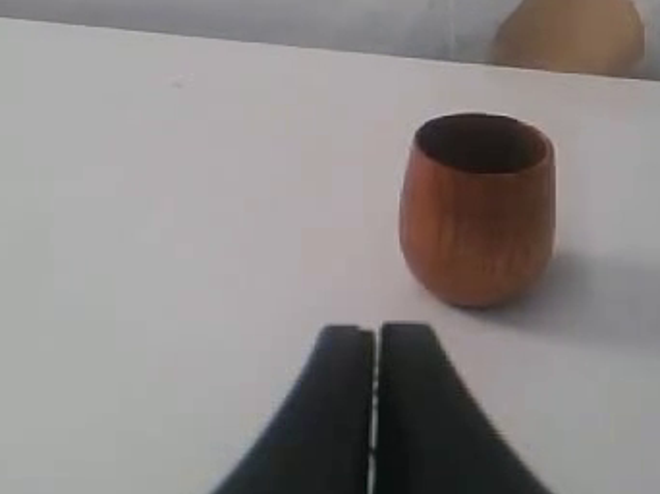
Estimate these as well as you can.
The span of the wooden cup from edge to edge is 72 mm.
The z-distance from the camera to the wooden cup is 424 mm.
